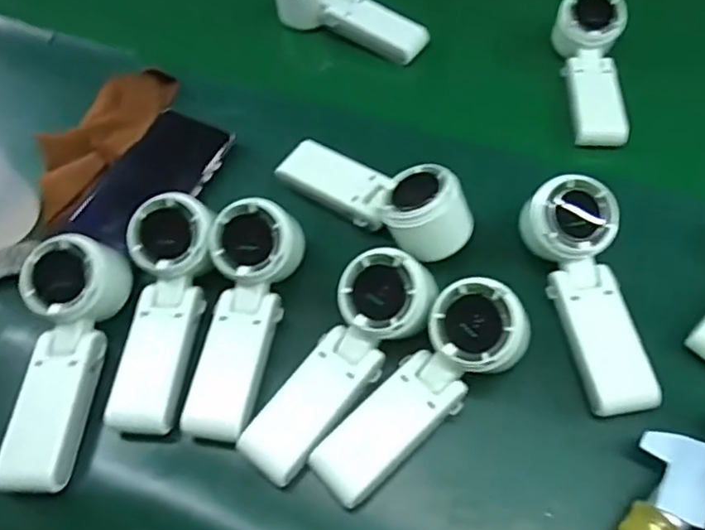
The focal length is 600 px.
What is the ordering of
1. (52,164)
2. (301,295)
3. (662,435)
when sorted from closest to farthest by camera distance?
(662,435) < (301,295) < (52,164)

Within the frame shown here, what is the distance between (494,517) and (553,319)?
14.0 centimetres

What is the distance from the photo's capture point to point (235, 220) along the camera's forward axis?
427mm

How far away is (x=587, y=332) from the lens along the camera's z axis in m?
0.400

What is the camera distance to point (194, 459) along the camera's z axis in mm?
403

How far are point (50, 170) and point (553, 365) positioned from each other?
44.1 centimetres

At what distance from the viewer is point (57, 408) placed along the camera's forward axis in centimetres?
40.0

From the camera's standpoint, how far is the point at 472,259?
44.6 cm

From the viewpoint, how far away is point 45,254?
0.424 meters

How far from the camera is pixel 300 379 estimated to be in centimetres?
40.0

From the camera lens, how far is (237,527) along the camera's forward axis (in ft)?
1.248

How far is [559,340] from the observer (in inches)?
16.55

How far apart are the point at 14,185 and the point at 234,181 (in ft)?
0.547

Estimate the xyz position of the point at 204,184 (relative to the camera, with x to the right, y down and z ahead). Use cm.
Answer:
(-12.2, -6.7, 50.4)

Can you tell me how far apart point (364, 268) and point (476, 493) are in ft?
0.519

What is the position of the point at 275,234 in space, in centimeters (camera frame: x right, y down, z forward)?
(-5.3, -2.1, 42.1)

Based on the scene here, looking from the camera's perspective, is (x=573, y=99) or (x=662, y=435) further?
(x=573, y=99)

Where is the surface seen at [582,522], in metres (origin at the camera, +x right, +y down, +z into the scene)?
(0.139, 0.155, 0.364)

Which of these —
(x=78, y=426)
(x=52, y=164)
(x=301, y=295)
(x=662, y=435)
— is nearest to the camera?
(x=662, y=435)

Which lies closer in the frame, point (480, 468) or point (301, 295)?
point (480, 468)

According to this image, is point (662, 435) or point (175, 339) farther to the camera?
point (175, 339)

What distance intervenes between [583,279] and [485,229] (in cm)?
8.2

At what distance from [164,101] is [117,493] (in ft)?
1.138
